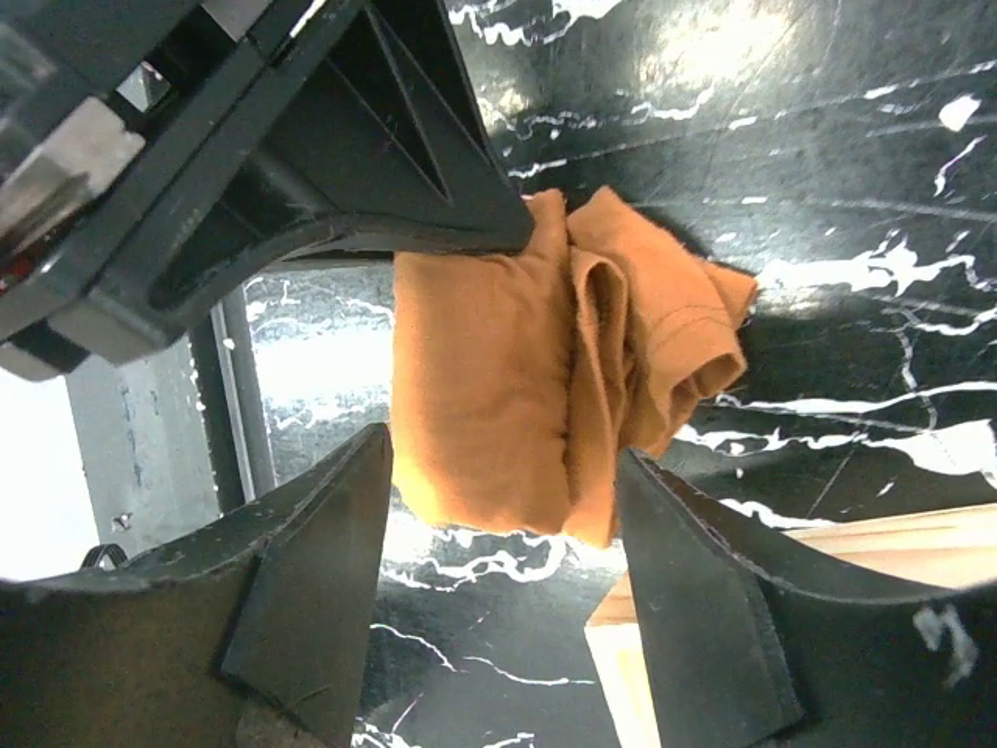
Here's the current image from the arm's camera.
From the tips of the fingers, how far is it to the brown cloth at pixel (555, 357)? In centimeters, please. Just the number. Answer: 4.0
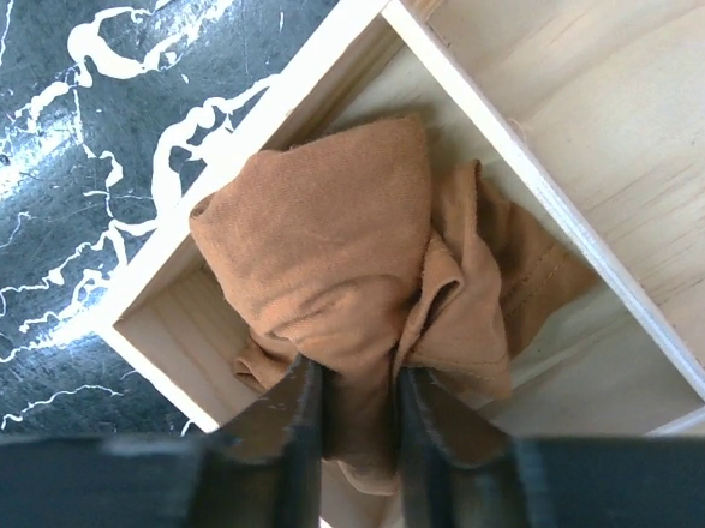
From the tips of the fingers, how far is it to the brown cloth at pixel (364, 267)? In centimeters, please. Just the number. Answer: 4.8
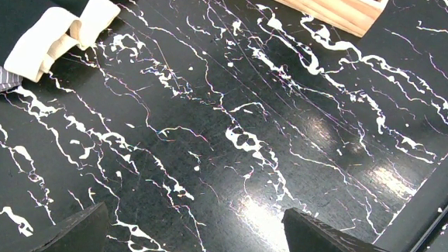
From the tips of the fingers, how far is it to the wooden tray at pixel (329, 2)? In centimeters, please. Just the number. Answer: 33.0
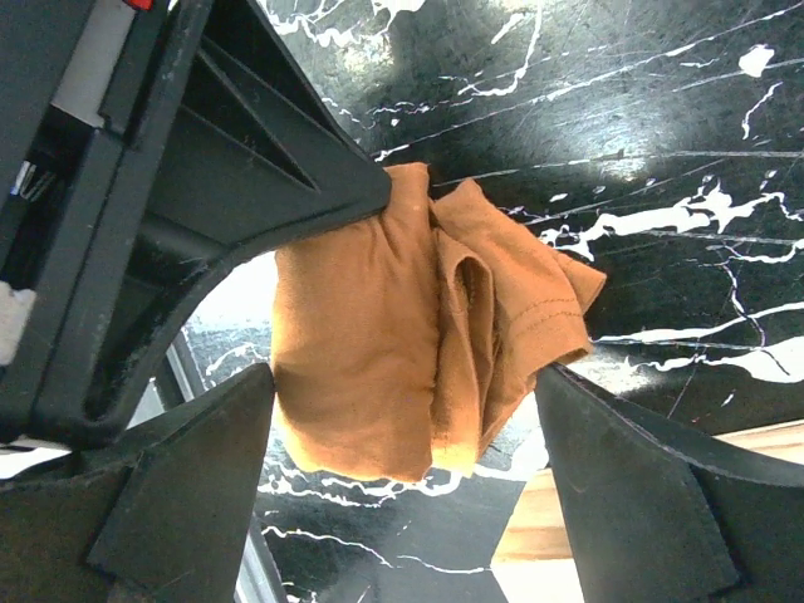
From the tips of the fingers, how far is it to the brown cloth at pixel (422, 313)? In centimeters, please. Just the number. Answer: 1.9
